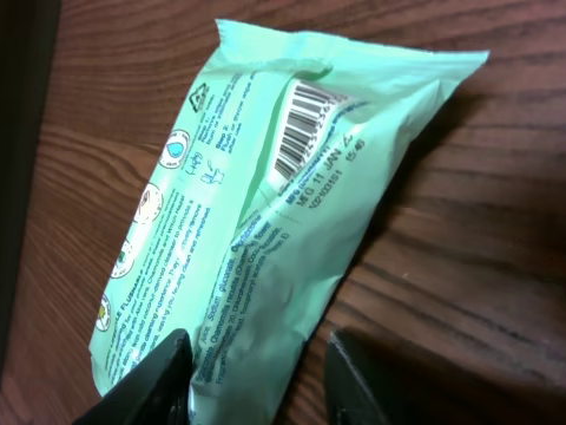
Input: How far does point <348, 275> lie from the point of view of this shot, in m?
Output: 0.102 m
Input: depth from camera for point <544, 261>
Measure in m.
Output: 0.078 m
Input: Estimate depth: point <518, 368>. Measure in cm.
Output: 7.8 cm
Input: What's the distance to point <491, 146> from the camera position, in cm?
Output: 8.6 cm
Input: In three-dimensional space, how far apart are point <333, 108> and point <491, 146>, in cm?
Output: 3.6 cm
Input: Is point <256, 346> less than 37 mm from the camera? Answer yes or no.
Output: no
